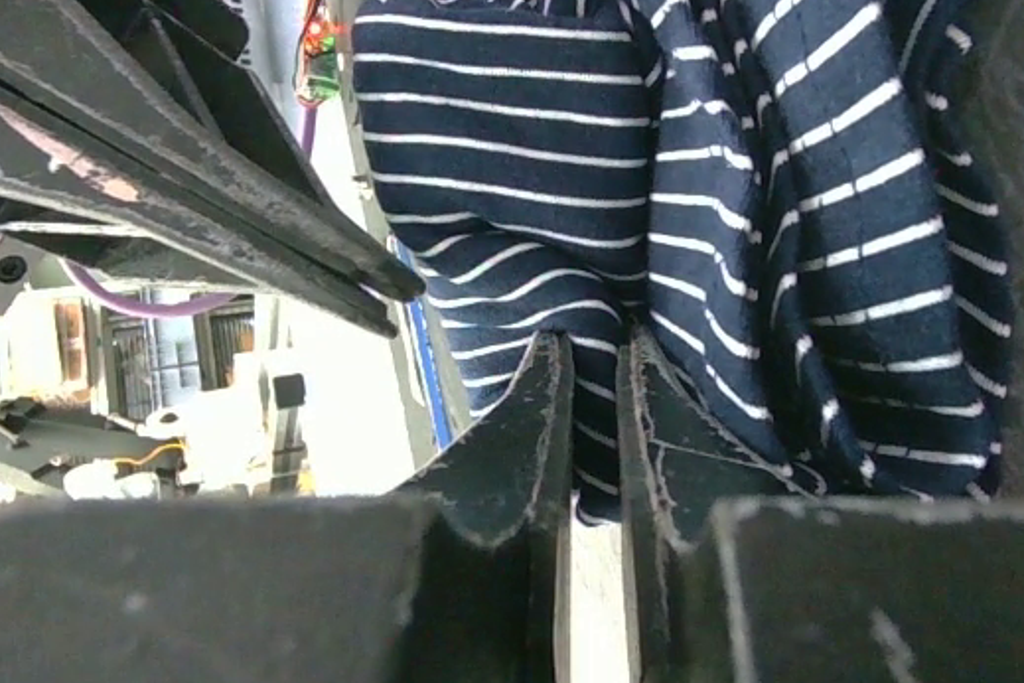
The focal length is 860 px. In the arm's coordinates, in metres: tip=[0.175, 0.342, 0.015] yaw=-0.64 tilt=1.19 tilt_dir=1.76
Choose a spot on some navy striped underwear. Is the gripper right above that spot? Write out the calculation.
Navy striped underwear: at (665, 143)
Spot straight below the gripper: (602, 341)
Gap right in the image ~ 0.023 m
Gap up in the image ~ 0.036 m
Image right, in the arm's axes = (cos(yaw), sin(yaw)) = (cos(-0.64), sin(-0.64)) = (0.802, -0.597)
Image up, in the arm's axes = (-sin(yaw), cos(yaw)) = (0.597, 0.802)
Move = gap right * image right + gap up * image up = 0.023 * (0.802, -0.597) + 0.036 * (0.597, 0.802) = (0.040, 0.015) m
Target = tip + move = (0.175, 0.342) + (0.040, 0.015) = (0.215, 0.357) m
Distance to move = sqrt(0.040**2 + 0.015**2) = 0.043 m
Lined up (within 0.02 m)? 0.043 >= 0.02, so no
